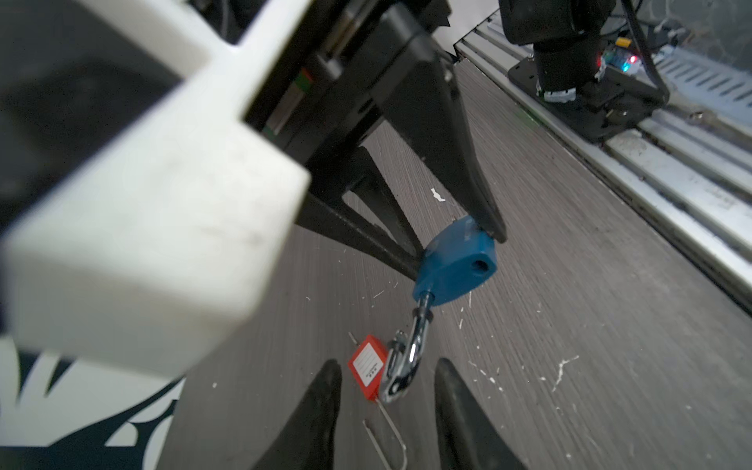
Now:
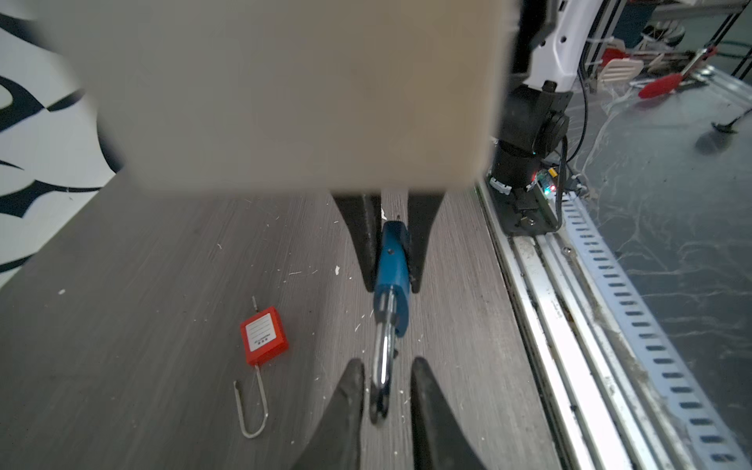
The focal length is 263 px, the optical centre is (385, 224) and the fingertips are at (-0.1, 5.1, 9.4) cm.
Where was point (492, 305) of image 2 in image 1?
[617, 233]
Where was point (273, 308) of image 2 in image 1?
[371, 336]
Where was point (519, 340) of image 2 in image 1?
[679, 260]
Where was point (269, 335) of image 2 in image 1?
[376, 364]
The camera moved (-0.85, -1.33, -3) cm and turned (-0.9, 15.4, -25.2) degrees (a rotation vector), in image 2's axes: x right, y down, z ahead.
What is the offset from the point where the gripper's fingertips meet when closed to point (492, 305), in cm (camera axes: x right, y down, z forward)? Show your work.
Match in image 1: (617, 233)
Lens distortion: small, but non-square pixels can throw off triangulation
Estimated depth ≈ 30.3 cm
Right of the camera ≈ 12.3 cm
Down from the camera ≈ 8.7 cm
From the fingertips = (right, down, depth) − fingertips = (12.3, 8.7, 30.3) − (-0.1, 5.1, 9.4) = (12.4, 3.6, 20.9) cm
Would the fingertips close on that exact spot? no
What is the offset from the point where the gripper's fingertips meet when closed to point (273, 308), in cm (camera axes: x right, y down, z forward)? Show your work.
Match in image 1: (371, 336)
Lens distortion: small, but non-square pixels can throw off triangulation
Estimated depth ≈ 30.0 cm
Right of the camera ≈ -12.8 cm
Down from the camera ≈ 9.0 cm
From the fingertips = (right, down, depth) − fingertips = (-12.8, 9.0, 30.0) − (-0.1, 5.1, 9.4) = (-12.7, 3.9, 20.6) cm
Would the fingertips close on that exact spot? no
